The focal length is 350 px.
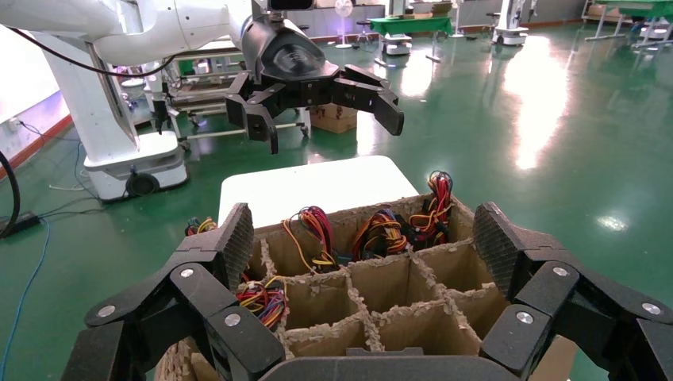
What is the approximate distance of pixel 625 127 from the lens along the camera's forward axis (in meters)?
3.119

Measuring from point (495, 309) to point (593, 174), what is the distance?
2.647 meters

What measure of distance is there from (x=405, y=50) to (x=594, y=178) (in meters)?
4.390

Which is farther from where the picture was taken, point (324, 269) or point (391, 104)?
point (324, 269)

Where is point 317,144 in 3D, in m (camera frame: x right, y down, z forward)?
(-0.197, -0.451, 3.123)

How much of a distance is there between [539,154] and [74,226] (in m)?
3.355

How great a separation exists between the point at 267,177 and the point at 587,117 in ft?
11.533

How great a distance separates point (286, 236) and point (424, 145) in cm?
266.6

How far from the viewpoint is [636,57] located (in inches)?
201.85

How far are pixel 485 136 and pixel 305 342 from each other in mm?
3112

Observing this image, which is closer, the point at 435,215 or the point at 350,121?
the point at 435,215

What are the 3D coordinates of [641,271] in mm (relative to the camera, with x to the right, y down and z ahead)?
(1495, 380, 1693)

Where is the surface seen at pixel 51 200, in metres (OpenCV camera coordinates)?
(-2.023, 0.044, 2.416)

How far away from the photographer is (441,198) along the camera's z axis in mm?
500

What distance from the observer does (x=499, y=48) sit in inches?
234.16

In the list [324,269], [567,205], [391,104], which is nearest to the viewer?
[391,104]

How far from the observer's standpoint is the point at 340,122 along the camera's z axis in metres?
3.285

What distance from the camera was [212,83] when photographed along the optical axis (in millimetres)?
3092

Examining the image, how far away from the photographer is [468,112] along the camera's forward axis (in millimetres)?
3585

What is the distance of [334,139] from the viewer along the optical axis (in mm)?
3176

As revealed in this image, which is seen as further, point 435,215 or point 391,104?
point 435,215

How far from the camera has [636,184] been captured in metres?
2.329

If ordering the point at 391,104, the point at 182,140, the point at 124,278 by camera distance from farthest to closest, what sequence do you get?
the point at 182,140, the point at 124,278, the point at 391,104
